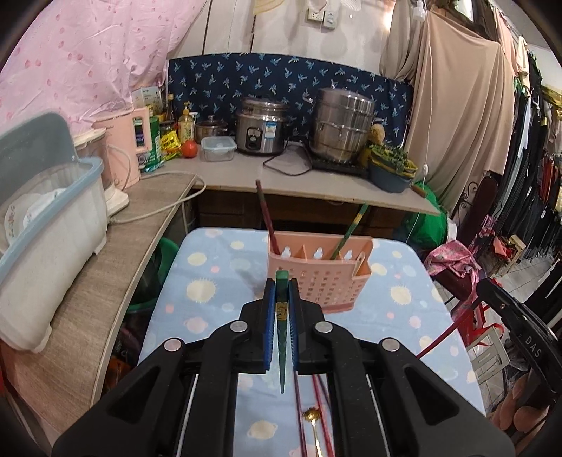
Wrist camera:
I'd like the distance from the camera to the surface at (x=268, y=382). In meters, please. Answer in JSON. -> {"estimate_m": 0.281}
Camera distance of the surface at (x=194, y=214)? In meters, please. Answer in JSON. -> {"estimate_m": 0.920}
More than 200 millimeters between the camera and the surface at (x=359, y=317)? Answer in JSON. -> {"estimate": true}
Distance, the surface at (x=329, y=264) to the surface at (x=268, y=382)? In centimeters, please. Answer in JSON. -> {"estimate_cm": 21.6}
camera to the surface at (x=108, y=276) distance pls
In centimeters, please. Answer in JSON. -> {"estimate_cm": 30.8}
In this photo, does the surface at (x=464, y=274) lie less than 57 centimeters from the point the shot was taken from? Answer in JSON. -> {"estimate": false}
